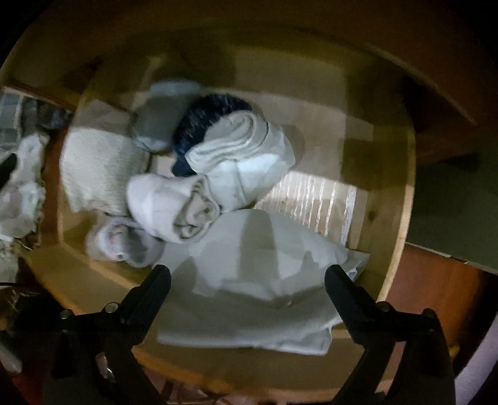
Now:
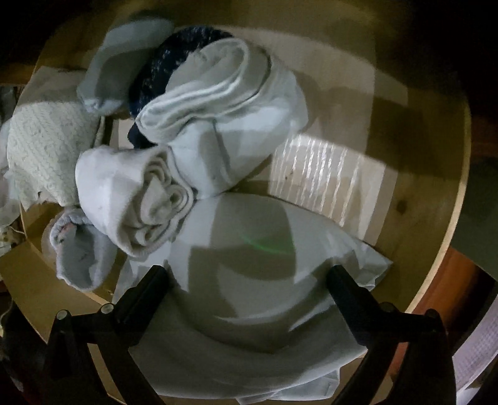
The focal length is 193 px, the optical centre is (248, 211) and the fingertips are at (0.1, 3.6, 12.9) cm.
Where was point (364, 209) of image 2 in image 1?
[343, 221]
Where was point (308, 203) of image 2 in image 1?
[299, 219]
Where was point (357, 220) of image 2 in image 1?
[338, 229]
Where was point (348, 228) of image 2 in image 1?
[331, 237]
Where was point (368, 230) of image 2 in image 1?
[348, 236]
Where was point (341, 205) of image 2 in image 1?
[325, 219]
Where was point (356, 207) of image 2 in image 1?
[336, 220]
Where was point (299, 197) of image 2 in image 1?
[292, 214]
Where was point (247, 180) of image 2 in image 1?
[256, 201]
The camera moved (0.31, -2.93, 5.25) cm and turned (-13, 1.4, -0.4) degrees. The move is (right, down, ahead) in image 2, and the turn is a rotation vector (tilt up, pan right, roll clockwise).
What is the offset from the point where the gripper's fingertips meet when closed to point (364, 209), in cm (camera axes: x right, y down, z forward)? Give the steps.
Match in image 1: (343, 221)
Lens distortion: large, but it mostly cancels out here
Without the rotation = (343, 221) rotated by (13, -1.4, 0.4) degrees = (339, 178)
Disparity in y = 178 − 209 = -31 px
Pixels from centre = 178 − 211 = -33 px
Depth = (focal length × move down − pixels from centre × move ahead) ÷ disparity = (193 × (-2.93) − (-33) × 5.25) ÷ (-31) = (-565.49 − (-173.25)) ÷ (-31) = -392.24 ÷ (-31) = 12.7 cm
Right of the camera ≈ 8.8 cm
Down from the camera ≈ -0.2 cm
From the fingertips = (right, down, depth) − fingertips = (8.8, -0.2, 12.7) − (0.1, 3.6, 12.9) = (8.7, -3.8, -0.2) cm
Would closing now pinch that exact spot? no
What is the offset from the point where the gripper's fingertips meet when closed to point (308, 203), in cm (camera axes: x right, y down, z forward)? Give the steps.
Match in image 1: (299, 219)
Lens distortion: small
Without the rotation = (299, 219) rotated by (13, -1.4, 0.4) degrees = (295, 175)
Disparity in y = 175 − 203 = -28 px
Pixels from centre = 175 − 211 = -36 px
Depth = (focal length × move down − pixels from centre × move ahead) ÷ disparity = (193 × (-2.93) − (-36) × 5.25) ÷ (-28) = (-565.49 − (-189)) ÷ (-28) = -376.49 ÷ (-28) = 13.4 cm
Right of the camera = (x − centre x) × depth ÷ focal length = (308 − 248) × 13.4 ÷ 193 = 4.2 cm
Down from the camera = (y − centre y) × depth ÷ focal length = (203 − 211) × 13.4 ÷ 193 = -0.6 cm
From the fingertips = (right, down, depth) − fingertips = (4.2, -0.6, 13.4) − (0.1, 3.6, 12.9) = (4.1, -4.2, 0.5) cm
Would closing now pinch that exact spot? no
